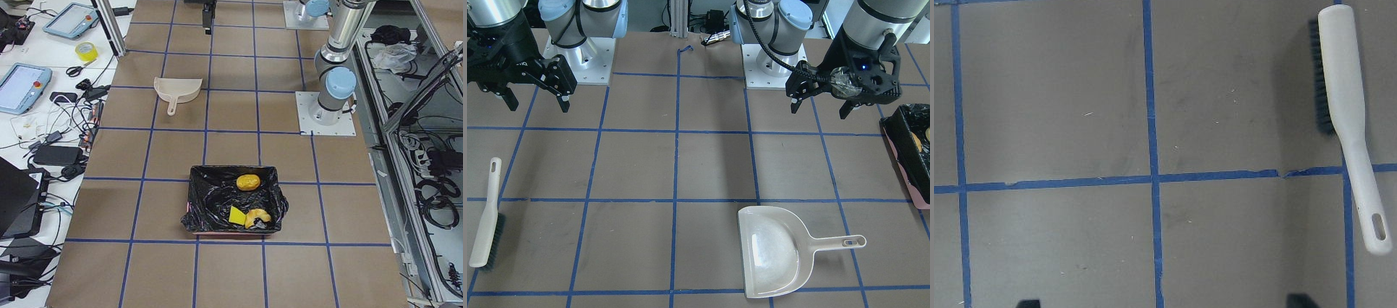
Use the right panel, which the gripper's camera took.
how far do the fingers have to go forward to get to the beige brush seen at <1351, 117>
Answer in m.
Approx. 0.298 m
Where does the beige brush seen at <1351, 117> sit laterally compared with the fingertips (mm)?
Right: 231 mm
